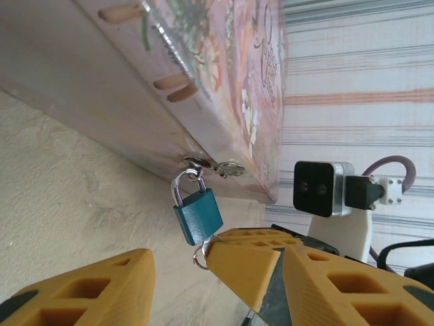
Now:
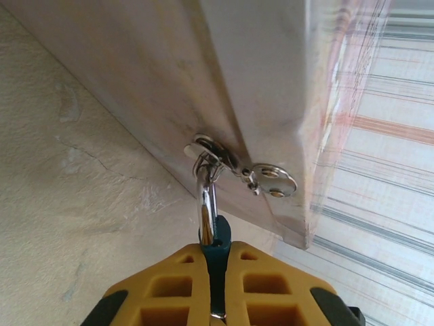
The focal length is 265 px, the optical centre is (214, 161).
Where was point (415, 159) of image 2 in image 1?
[355, 119]
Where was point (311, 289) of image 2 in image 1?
on the gripper
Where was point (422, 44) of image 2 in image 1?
[333, 22]
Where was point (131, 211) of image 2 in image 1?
[144, 236]
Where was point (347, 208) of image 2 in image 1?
hidden
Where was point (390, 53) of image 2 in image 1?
[310, 35]
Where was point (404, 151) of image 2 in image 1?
[345, 114]
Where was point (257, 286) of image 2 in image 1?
on the gripper
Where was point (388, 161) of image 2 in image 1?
[335, 127]
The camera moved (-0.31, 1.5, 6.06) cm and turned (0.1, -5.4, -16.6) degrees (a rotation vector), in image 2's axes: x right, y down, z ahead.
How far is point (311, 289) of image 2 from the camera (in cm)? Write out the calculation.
Match in image 1: it moves with the camera, so can't triangulate
Estimated depth ≈ 6.2 cm
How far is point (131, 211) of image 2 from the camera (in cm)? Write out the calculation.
Match in image 1: (144, 236)
Lens distortion: small
Corrected for the turn = (144, 236) rotated by (-0.1, 5.4, 16.6) degrees = (152, 216)
Parallax in x = 152 - 131 = 21 px
Pixels from centre = 152 - 214 = -62 px
Depth = (focal length * move right - pixels from centre * move ahead) / parallax = (265 * (-0.31) - (-62) * 6.06) / 21 = (-82.15 - (-375.72)) / 21 = 293.57 / 21 = 14.0 cm
